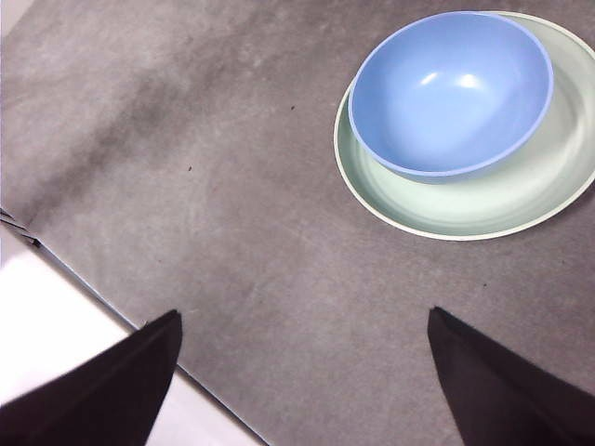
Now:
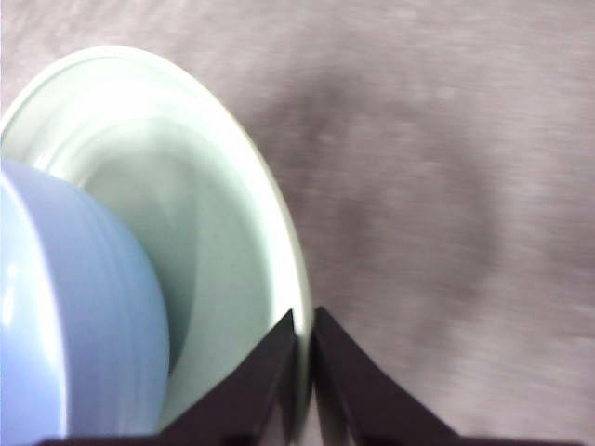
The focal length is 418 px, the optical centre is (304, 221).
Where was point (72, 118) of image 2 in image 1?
out of view
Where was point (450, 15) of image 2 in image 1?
out of view
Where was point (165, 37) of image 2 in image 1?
out of view
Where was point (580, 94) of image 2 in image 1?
out of view
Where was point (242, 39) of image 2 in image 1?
out of view
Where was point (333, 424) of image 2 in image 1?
on the gripper
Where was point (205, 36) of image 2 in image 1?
out of view
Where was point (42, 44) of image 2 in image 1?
out of view
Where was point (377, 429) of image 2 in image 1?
on the gripper
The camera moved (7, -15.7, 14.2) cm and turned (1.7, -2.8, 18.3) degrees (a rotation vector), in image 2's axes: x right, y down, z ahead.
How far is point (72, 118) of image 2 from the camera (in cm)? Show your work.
In image 1: out of view, so can't triangulate
Estimated depth ~ 17.9 cm
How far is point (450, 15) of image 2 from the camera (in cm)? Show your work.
In image 1: out of view, so can't triangulate
Estimated depth ~ 23.2 cm
